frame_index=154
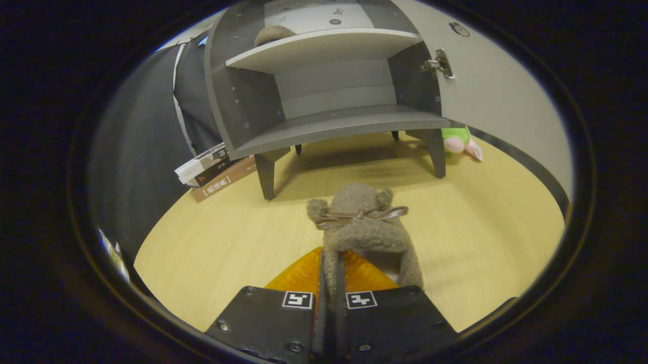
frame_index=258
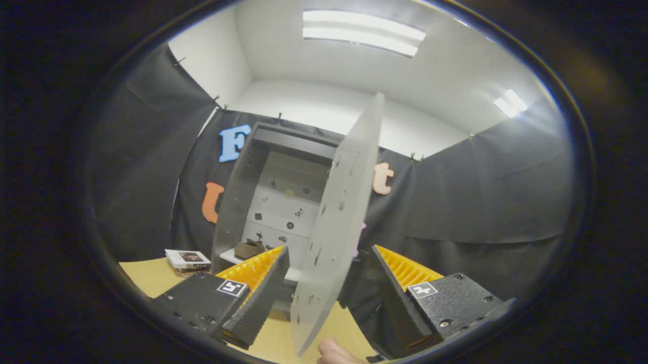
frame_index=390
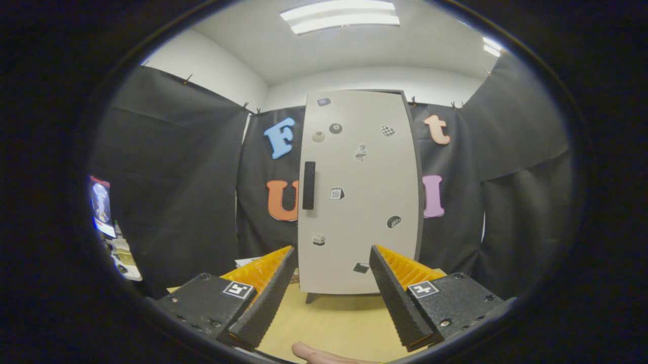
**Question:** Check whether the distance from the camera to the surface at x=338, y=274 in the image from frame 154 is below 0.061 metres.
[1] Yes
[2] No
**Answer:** 2

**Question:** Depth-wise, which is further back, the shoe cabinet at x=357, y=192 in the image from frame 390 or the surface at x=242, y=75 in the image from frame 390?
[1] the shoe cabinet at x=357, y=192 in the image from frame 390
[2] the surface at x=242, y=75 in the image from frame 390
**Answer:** 2

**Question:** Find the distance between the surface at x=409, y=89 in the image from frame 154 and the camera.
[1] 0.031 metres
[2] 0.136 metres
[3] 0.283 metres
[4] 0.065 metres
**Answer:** 3

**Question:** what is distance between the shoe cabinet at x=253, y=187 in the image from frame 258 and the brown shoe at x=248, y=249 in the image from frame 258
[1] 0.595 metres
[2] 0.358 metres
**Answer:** 2

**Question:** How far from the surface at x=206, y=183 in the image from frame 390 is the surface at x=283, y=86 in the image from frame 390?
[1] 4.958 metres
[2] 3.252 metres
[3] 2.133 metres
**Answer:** 3

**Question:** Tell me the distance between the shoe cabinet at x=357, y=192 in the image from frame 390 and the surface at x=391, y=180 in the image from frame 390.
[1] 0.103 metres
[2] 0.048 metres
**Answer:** 1

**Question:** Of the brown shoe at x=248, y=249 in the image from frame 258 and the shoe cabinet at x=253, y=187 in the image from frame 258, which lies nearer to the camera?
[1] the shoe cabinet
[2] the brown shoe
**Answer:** 2

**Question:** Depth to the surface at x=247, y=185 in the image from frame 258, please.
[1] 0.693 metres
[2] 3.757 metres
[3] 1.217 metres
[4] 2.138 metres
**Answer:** 1

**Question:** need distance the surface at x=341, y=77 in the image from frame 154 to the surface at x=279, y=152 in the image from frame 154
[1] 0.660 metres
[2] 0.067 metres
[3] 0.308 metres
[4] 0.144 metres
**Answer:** 3

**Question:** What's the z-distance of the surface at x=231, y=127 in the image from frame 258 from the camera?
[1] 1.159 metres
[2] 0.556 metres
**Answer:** 1

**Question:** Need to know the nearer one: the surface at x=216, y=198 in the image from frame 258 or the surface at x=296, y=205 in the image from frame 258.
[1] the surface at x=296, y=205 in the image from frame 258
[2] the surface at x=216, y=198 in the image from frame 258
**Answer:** 1

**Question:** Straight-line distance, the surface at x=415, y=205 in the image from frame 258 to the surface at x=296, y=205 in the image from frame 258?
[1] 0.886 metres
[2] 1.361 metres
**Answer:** 1

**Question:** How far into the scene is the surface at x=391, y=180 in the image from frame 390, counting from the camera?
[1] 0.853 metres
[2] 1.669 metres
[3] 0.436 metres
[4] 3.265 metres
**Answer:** 3

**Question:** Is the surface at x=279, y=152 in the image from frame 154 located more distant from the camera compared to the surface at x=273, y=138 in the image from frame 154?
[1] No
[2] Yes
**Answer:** 2

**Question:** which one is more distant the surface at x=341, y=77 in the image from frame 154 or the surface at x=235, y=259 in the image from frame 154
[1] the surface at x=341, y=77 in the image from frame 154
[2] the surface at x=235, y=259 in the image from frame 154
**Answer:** 1

